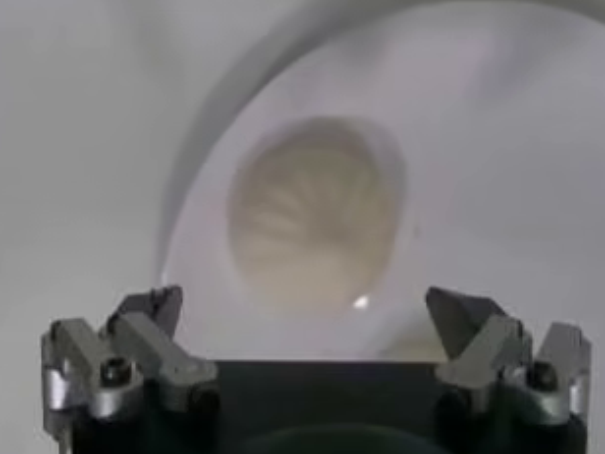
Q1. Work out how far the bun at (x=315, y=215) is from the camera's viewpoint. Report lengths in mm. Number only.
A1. 320

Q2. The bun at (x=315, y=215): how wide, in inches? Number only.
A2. 3.4

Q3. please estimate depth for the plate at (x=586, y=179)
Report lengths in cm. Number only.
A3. 33.3

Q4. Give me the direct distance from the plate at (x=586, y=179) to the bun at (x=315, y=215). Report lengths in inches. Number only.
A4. 5.7

